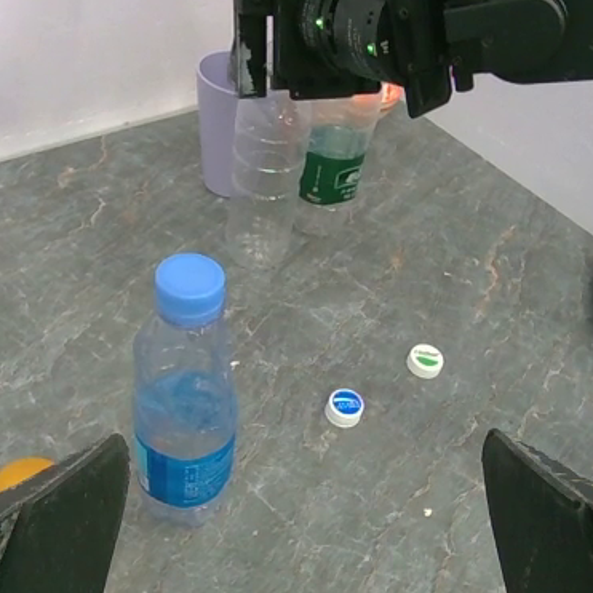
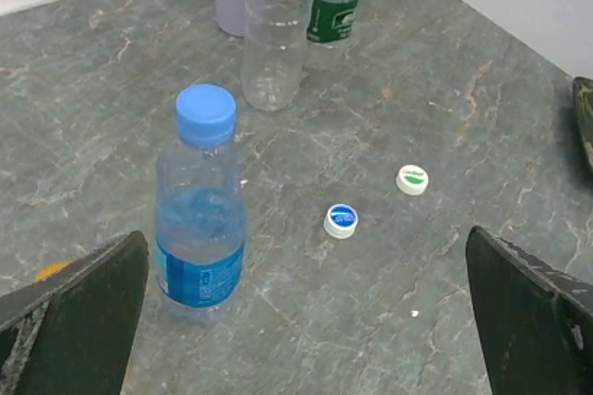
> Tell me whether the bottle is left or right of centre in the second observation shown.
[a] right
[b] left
b
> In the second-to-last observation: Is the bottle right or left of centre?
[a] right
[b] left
b
